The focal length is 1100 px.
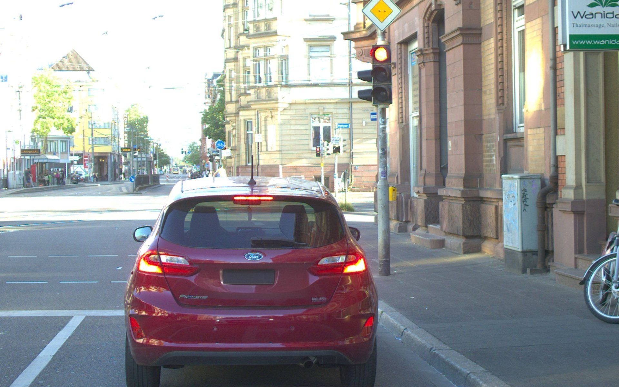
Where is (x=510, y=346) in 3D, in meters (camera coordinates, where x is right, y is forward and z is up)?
(1.66, 9.03, -1.28)

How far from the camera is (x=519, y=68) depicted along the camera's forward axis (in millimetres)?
16456

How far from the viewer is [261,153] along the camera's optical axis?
7190cm

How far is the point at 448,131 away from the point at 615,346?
11416 mm

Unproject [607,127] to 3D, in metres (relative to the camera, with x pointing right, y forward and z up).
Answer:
(3.52, 12.95, 0.72)

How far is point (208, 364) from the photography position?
684 centimetres

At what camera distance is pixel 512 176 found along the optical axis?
1649cm

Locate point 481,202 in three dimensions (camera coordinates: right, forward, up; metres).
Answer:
(2.73, 17.36, -0.20)

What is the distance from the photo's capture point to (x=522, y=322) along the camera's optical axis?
10.4 metres

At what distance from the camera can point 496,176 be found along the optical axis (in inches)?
677

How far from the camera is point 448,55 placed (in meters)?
20.1

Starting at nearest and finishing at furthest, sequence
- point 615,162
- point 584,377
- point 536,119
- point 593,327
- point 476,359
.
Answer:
point 584,377, point 476,359, point 593,327, point 615,162, point 536,119

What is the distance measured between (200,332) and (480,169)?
11171 millimetres

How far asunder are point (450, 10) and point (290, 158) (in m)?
46.4

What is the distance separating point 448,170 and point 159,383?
1346 cm

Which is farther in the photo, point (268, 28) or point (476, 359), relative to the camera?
point (268, 28)

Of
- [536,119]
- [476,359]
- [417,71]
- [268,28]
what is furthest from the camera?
[268,28]

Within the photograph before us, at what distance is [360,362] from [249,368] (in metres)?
0.71

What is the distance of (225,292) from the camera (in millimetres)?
6900

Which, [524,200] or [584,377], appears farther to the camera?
[524,200]

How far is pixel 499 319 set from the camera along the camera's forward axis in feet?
35.0

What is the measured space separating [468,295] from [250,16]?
201 feet

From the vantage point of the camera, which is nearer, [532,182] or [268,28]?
[532,182]
